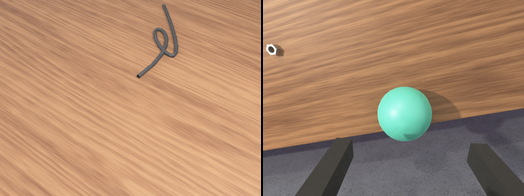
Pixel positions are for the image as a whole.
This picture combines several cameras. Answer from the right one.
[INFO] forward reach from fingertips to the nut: 10.9 centimeters
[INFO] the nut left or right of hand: left
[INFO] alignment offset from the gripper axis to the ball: 0.3 centimeters left, then 0.8 centimeters up
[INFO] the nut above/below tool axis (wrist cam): 7.0 centimeters up
